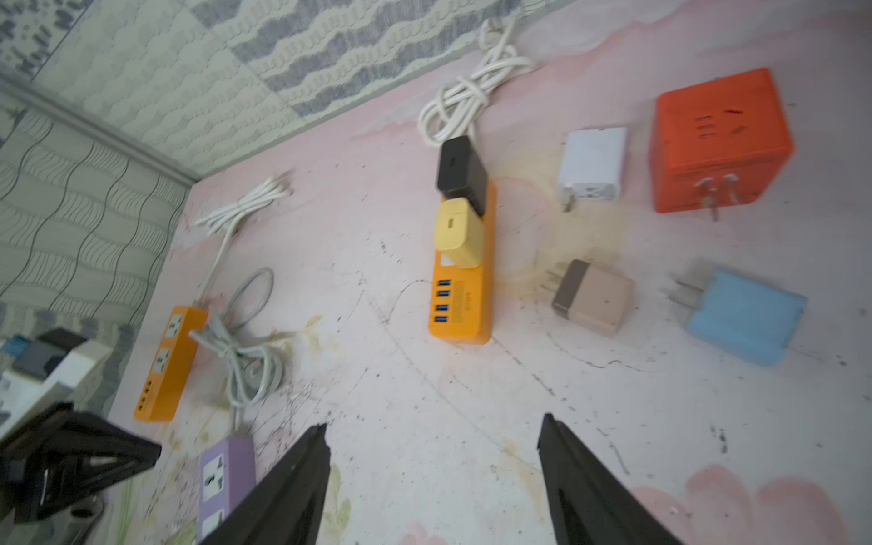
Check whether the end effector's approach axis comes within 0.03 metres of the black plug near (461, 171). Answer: No
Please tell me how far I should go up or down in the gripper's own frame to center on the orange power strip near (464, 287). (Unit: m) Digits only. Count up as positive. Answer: -0.047
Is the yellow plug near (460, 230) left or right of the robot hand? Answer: right
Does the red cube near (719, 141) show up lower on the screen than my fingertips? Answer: No
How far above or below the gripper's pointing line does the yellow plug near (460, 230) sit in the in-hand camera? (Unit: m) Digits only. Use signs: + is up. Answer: 0.005
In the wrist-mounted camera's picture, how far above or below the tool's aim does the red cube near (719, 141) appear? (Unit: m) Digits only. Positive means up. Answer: 0.069
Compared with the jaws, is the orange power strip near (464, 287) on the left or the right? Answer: right
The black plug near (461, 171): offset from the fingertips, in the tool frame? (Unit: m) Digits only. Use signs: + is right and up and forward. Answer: (0.022, 0.042, 0.193)
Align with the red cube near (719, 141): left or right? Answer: right
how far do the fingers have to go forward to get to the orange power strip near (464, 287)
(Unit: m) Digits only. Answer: 0.172
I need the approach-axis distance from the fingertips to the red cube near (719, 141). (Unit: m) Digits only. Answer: 0.140
